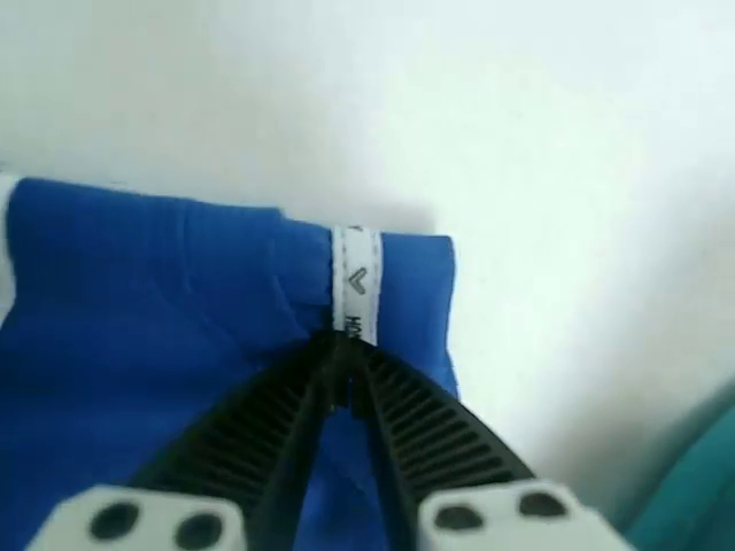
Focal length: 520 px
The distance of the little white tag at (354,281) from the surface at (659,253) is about 8 cm.
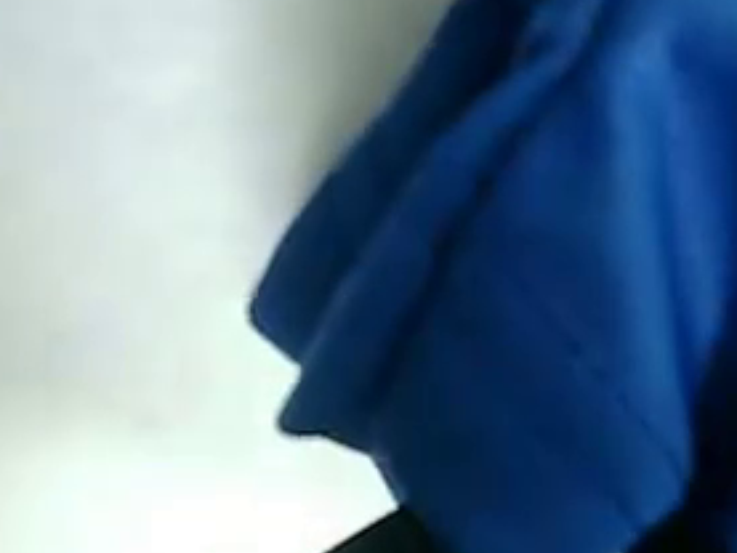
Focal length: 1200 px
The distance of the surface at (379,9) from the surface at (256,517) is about 5 cm.
